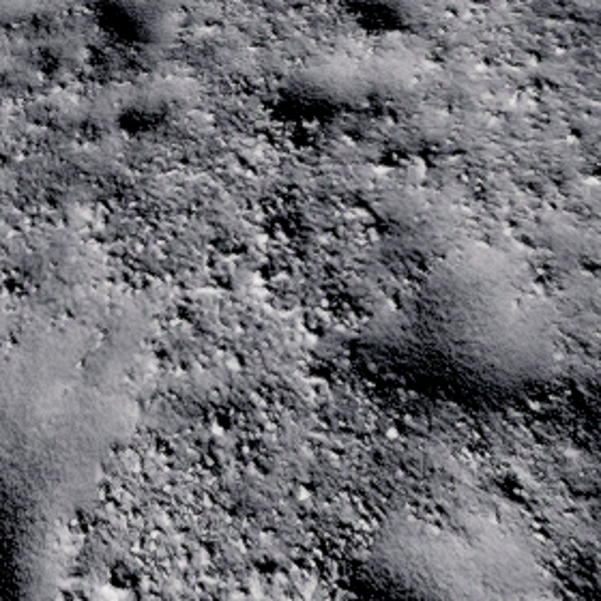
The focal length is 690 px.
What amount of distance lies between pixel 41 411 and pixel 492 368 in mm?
2640

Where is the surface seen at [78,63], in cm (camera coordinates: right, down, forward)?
(-188, -208, 604)

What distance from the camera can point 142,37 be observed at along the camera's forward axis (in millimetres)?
5935

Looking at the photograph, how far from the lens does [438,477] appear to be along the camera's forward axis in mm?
3405

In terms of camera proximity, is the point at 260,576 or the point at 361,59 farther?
the point at 361,59

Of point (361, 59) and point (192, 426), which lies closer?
point (192, 426)

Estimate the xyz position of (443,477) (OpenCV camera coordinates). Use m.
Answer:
(0.70, 0.82, 3.40)

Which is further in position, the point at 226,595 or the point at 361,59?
the point at 361,59

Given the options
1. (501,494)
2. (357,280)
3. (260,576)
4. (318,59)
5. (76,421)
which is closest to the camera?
(501,494)

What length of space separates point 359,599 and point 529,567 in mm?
766

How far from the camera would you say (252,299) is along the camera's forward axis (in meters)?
4.28

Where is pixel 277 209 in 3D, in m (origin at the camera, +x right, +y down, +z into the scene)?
(-0.13, -0.62, 4.53)

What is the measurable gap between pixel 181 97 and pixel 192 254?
152 cm

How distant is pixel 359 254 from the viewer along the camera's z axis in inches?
163

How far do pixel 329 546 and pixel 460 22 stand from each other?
11.8 feet

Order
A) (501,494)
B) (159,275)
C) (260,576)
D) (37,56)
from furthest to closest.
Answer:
(37,56)
(159,275)
(260,576)
(501,494)

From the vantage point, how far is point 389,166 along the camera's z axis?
172 inches

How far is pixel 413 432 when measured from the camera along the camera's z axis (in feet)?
11.6

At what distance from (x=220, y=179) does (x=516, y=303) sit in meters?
2.27

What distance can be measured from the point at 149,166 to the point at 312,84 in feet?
4.34

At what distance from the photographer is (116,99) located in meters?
5.63

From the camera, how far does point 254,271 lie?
4.37 m

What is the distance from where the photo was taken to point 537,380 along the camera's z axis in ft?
11.2
